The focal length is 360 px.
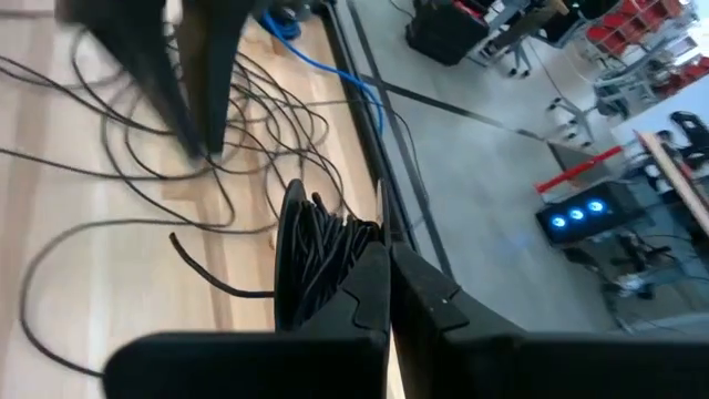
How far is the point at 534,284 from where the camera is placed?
208.7 cm

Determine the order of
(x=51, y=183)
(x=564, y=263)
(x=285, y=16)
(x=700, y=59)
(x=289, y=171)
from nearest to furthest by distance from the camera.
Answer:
1. (x=51, y=183)
2. (x=289, y=171)
3. (x=285, y=16)
4. (x=564, y=263)
5. (x=700, y=59)

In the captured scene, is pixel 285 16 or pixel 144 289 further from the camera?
pixel 285 16

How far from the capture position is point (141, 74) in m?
0.149

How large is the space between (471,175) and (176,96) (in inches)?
88.04

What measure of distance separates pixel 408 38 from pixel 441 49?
0.905 feet

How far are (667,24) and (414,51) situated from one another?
11.620 feet

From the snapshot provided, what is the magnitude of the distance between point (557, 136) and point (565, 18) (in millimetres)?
1074

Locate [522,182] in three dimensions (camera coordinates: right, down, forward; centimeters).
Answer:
(124.7, -10.7, 262.8)

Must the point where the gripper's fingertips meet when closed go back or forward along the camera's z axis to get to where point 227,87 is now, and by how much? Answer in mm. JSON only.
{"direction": "forward", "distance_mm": 55}

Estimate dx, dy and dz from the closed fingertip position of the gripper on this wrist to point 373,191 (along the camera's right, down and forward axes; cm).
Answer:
(1.4, -2.5, 31.2)

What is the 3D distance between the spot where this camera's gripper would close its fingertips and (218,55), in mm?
117

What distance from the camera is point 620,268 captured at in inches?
106.90

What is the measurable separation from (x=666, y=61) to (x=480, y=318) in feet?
17.950

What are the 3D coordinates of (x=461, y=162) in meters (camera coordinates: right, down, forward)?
(0.677, -0.216, 2.238)

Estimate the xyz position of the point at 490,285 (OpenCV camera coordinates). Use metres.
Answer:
(0.705, 0.456, 1.835)

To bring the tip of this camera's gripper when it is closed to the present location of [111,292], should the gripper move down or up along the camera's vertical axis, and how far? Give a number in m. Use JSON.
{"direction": "down", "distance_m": 0.043}

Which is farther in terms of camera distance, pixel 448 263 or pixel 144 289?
pixel 448 263

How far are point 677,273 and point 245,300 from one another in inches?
127.37

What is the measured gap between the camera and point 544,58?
439.8 centimetres

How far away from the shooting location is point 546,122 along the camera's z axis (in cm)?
352.3

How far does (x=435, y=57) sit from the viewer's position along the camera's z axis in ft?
8.901

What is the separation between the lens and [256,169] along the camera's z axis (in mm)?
339

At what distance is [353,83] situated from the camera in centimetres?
47.1

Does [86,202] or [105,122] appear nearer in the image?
[86,202]

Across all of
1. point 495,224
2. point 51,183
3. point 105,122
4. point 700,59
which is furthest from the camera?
point 700,59

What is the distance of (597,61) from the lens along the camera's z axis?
15.194 ft
